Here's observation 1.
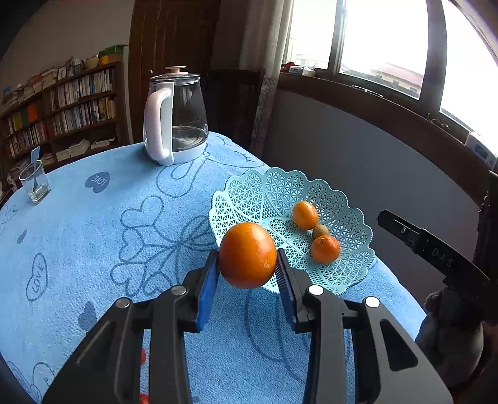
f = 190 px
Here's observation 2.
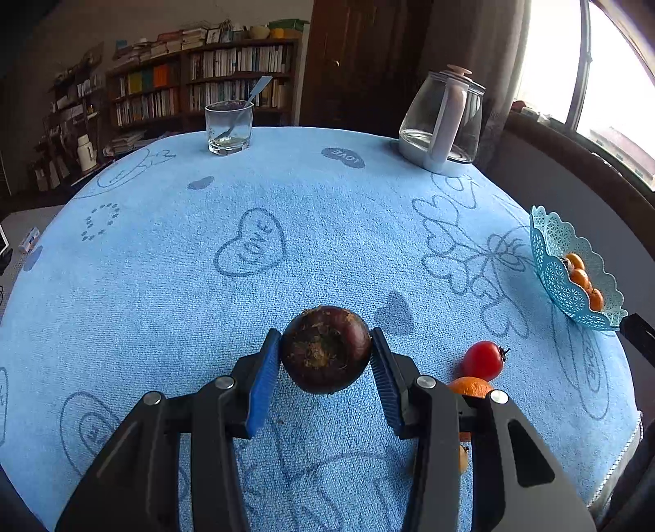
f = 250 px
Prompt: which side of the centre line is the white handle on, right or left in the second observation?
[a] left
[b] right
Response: b

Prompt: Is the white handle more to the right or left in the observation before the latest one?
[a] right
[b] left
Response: b

